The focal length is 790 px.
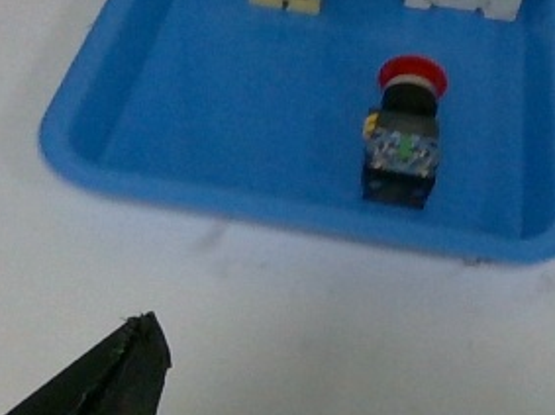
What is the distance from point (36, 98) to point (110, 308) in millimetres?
135

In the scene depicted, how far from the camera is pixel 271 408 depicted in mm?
340

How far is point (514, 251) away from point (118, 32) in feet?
0.761

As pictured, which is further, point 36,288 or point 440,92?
point 440,92

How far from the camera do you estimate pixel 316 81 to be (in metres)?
0.446

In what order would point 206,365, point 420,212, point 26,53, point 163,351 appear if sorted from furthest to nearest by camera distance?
1. point 26,53
2. point 420,212
3. point 206,365
4. point 163,351

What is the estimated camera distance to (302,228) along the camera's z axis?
360 millimetres

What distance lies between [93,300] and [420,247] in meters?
0.148

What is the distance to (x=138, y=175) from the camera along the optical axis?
368 millimetres

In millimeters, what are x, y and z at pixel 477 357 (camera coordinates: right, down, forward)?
(92, 69, 354)

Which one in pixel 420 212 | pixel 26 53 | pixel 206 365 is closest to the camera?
pixel 206 365

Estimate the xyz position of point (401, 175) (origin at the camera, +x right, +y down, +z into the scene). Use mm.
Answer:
(60, -15, 373)

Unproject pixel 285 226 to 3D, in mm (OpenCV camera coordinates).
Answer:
(5, 9, 392)

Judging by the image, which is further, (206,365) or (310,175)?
(310,175)

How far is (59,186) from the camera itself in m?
0.403

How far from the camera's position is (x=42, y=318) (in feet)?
1.187

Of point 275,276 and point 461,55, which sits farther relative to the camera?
point 461,55

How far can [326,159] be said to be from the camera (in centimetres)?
41.4

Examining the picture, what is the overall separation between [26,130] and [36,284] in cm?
9.2

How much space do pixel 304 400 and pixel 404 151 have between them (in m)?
0.125

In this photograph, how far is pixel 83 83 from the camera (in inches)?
15.62

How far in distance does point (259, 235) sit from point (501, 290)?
121mm

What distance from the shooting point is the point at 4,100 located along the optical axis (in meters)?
0.433
